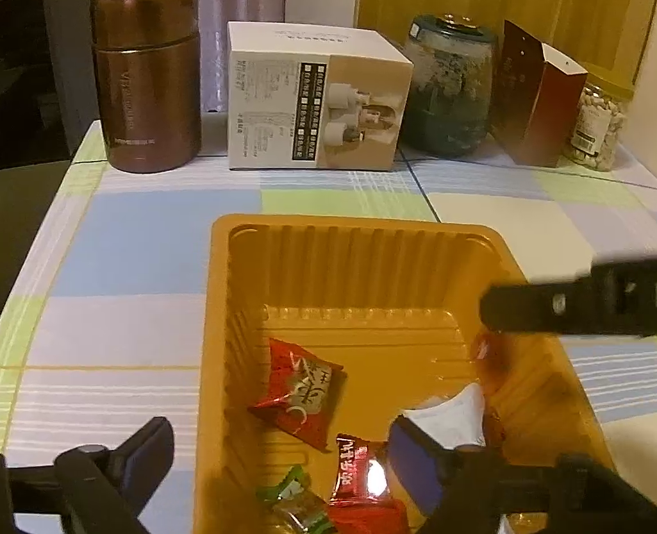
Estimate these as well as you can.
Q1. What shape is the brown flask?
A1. cylindrical

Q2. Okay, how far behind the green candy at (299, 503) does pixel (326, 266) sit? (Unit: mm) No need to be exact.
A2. 117

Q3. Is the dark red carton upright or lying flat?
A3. upright

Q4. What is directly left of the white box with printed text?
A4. a brown metallic flask

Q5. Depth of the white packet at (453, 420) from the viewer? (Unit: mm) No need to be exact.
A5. 242

